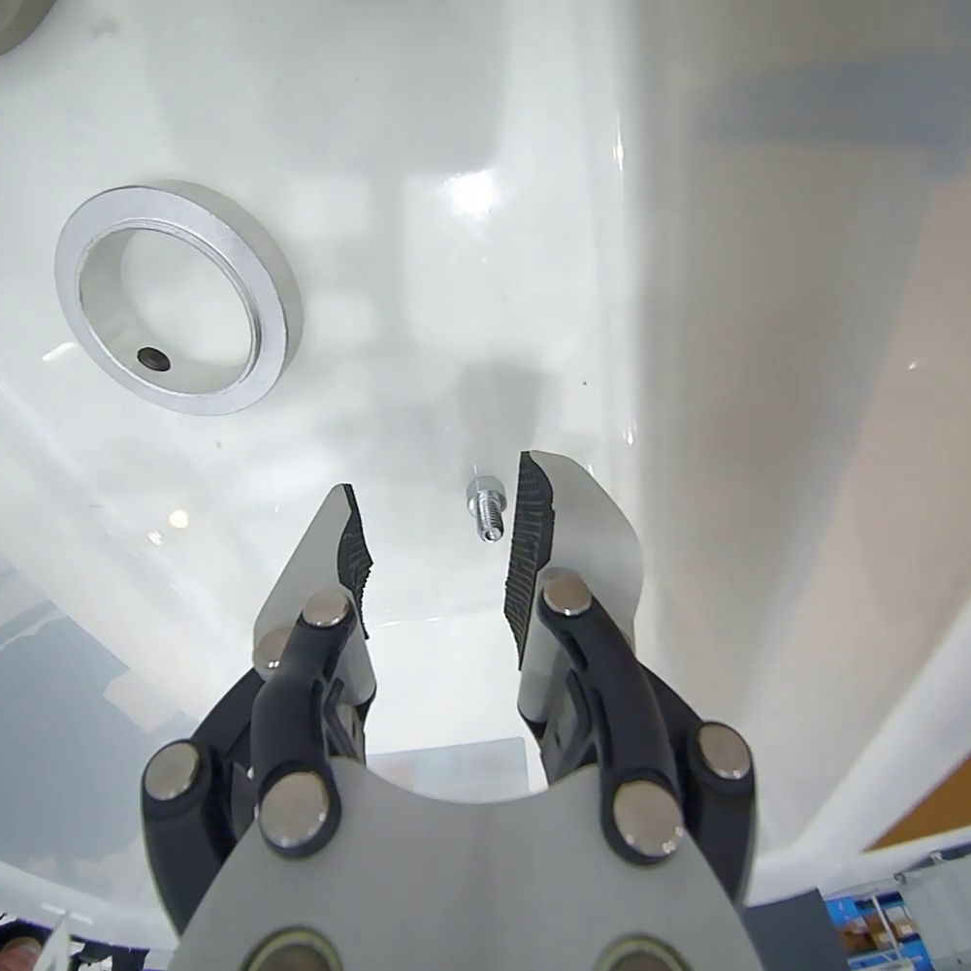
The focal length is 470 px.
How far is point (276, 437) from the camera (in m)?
0.136
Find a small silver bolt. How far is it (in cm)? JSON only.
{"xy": [487, 509], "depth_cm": 14.4}
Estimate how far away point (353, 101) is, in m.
0.088
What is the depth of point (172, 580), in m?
0.174
